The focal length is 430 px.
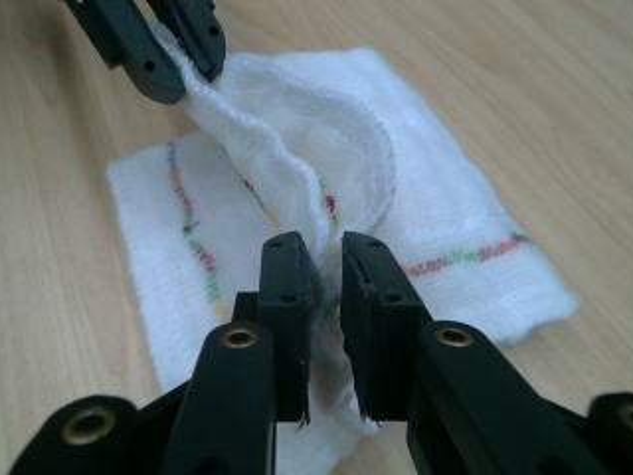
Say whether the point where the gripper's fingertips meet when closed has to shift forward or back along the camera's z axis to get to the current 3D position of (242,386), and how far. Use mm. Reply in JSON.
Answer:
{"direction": "back", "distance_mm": 55}

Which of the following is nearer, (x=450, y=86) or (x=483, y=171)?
(x=483, y=171)

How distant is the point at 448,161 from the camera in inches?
7.08

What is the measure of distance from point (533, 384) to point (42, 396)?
173 mm

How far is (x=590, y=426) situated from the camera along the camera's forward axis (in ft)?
0.187

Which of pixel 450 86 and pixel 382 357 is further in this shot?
pixel 450 86

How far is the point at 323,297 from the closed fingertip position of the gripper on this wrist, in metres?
0.015

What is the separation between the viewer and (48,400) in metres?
0.137

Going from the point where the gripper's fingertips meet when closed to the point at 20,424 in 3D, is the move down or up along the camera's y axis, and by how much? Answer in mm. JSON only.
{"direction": "down", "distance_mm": 53}

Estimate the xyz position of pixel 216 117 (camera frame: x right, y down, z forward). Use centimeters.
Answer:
(-2.9, -3.5, 12.2)

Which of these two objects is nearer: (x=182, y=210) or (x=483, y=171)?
(x=182, y=210)

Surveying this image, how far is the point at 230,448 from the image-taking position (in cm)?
4.8

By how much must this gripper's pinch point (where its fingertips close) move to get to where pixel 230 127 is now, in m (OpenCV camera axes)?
(-0.025, -0.040, 0.008)

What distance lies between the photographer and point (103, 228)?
0.171 metres

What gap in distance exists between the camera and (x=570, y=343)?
0.172m

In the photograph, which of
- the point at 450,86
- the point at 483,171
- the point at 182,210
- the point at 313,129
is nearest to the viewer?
the point at 313,129

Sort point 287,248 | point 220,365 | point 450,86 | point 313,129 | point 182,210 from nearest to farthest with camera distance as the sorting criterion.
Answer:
point 220,365, point 287,248, point 313,129, point 182,210, point 450,86

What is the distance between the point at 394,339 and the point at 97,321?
122 millimetres

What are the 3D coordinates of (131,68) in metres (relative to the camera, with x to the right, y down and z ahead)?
(-0.057, -0.052, 0.127)

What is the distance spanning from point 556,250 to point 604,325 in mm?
35

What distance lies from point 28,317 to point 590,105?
0.290 meters

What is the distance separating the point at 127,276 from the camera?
16.3 cm

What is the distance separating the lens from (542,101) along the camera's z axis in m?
0.242

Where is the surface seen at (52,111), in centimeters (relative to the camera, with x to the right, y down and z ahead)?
(-12.9, -6.1, 19.9)

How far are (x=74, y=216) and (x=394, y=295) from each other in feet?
0.494

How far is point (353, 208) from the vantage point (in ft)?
0.364
